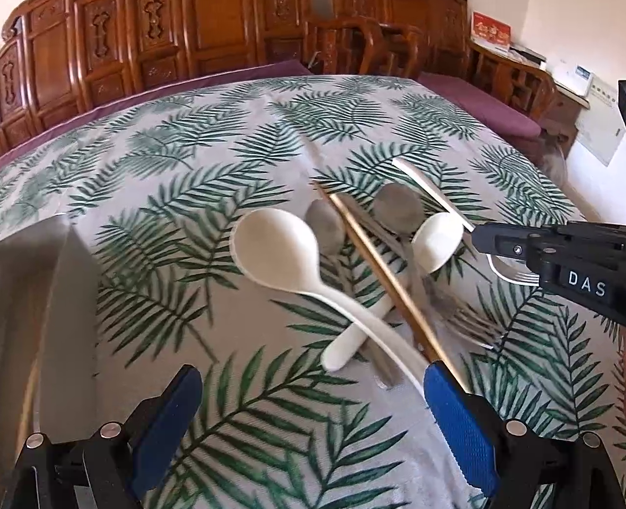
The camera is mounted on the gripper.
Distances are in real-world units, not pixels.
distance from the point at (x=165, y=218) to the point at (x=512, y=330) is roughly 28.5 cm
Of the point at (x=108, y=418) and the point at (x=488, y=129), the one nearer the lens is the point at (x=108, y=418).
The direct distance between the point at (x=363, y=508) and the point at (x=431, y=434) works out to 5.4 cm.
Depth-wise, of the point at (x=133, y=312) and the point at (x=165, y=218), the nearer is the point at (x=133, y=312).
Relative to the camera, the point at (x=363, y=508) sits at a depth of 10.6 cm.
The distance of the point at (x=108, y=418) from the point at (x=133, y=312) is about 7.3 cm.
